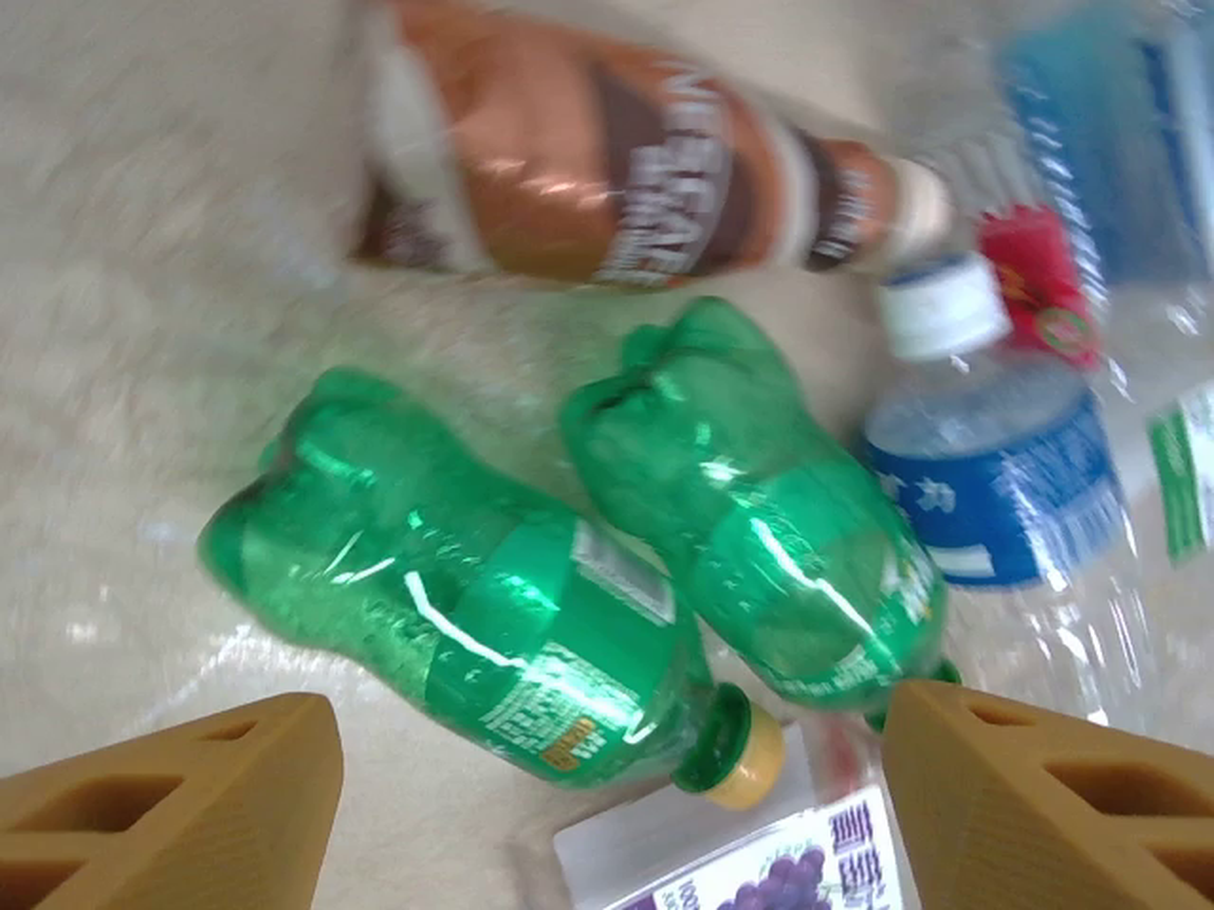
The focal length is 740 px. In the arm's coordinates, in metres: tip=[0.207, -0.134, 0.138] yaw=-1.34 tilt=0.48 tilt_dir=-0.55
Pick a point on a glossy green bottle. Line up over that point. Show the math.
Glossy green bottle: at (475, 607)
Going straight down, the gripper lands at: (494, 571)
Gap right in the picture ≈ -0.005 m
Gap up in the picture ≈ -0.007 m
Picture right, in the arm's axes = (cos(yaw), sin(yaw)) = (cos(-1.34), sin(-1.34)) = (0.229, -0.973)
Picture up, in the arm's axes = (-sin(yaw), cos(yaw)) = (0.973, 0.229)
Move = gap right × picture right + gap up × picture up = -0.005 × (0.229, -0.973) + (-0.007) × (0.973, 0.229) = (-0.008, 0.003) m
New position = tip + move = (0.207, -0.134) + (-0.008, 0.003) = (0.199, -0.131) m
Length of the move = √((-0.008)² + 0.003²) = 0.009 m
Lined up to begin with (within 0.02 m)? 0.009 < 0.02, so yes
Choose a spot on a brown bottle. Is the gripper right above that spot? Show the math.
Brown bottle: at (607, 181)
Going straight down, the gripper lands at: (494, 571)
Gap right in the picture ≈ 0.023 m
Gap up in the picture ≈ 0.082 m
Picture right, in the arm's axes = (cos(yaw), sin(yaw)) = (cos(-1.34), sin(-1.34)) = (0.229, -0.973)
Picture up, in the arm's axes = (-sin(yaw), cos(yaw)) = (0.973, 0.229)
Move = gap right × picture right + gap up × picture up = 0.023 × (0.229, -0.973) + 0.082 × (0.973, 0.229) = (0.085, -0.004) m
New position = tip + move = (0.207, -0.134) + (0.085, -0.004) = (0.292, -0.138) m
Length of the move = √(0.085² + (-0.004)²) = 0.085 m
Lined up (within 0.02 m)? 0.085 ≥ 0.02, so no
